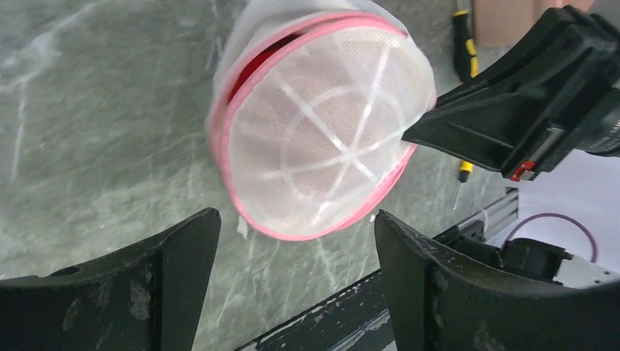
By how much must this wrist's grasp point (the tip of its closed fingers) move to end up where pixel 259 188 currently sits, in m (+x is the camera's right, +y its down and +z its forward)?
(-0.027, -0.010, 0.059)

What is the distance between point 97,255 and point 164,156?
0.082m

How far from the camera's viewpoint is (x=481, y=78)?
0.222 m

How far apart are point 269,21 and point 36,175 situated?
6.72 inches

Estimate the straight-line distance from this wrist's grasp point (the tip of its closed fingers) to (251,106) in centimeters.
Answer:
7.1

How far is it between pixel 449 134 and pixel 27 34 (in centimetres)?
27.8

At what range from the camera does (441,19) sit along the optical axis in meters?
0.446

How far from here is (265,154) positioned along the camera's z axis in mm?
197

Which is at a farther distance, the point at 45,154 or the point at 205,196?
the point at 205,196

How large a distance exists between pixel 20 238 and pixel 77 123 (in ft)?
0.253

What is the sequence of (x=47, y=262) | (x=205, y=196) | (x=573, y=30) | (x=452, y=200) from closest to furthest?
(x=573, y=30) → (x=47, y=262) → (x=205, y=196) → (x=452, y=200)

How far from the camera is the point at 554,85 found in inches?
7.40

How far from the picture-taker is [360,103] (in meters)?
0.193

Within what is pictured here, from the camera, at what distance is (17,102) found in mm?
183

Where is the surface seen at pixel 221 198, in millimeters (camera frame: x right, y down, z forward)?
(-74, 18, 269)

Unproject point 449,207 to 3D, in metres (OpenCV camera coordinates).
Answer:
(0.230, 0.049, 0.515)

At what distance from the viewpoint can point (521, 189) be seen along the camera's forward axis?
0.700 meters

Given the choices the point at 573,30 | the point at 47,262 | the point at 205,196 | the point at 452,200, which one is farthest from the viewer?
the point at 452,200

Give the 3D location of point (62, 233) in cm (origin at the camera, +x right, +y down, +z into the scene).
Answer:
(-16.0, 3.6, 20.2)

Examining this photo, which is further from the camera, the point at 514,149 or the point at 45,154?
the point at 514,149

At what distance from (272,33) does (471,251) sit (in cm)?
46.5

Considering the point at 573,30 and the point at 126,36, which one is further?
the point at 126,36

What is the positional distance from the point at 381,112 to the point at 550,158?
119 millimetres

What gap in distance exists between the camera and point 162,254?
0.300 ft

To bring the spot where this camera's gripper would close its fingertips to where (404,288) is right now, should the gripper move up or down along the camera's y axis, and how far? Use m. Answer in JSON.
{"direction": "down", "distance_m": 0.019}

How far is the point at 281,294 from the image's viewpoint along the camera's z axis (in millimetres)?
318

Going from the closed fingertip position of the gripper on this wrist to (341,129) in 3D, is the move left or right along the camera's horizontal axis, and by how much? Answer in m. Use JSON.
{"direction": "right", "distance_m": 0.026}
